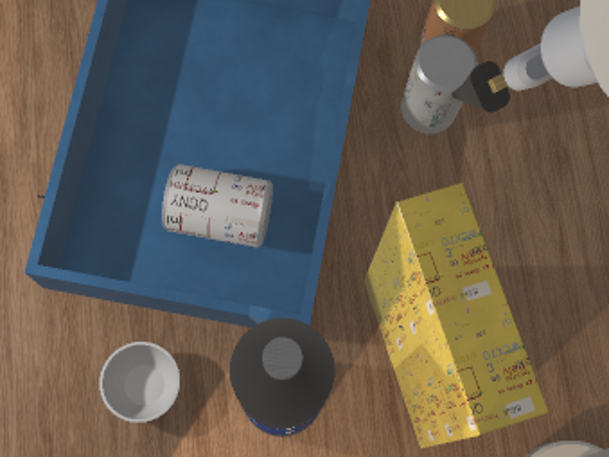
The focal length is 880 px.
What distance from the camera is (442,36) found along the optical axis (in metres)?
0.939

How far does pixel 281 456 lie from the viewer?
934 millimetres

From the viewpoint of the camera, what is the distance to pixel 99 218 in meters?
0.998

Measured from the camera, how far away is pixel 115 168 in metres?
1.016

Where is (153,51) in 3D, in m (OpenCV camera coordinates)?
(-0.180, -0.211, 1.057)

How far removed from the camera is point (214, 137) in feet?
3.376

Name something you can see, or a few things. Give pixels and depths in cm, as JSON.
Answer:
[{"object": "bottle", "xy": [282, 375], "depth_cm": 64.9}, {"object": "can", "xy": [437, 83], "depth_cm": 92.4}, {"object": "bowl", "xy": [139, 382], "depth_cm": 94.7}]

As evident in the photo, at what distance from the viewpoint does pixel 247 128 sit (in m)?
1.033

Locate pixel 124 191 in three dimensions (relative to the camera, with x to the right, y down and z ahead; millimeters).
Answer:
(-206, -42, 1008)

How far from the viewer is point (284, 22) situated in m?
1.072

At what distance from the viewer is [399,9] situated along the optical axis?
108.4 cm

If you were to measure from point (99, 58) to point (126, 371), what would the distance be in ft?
1.159
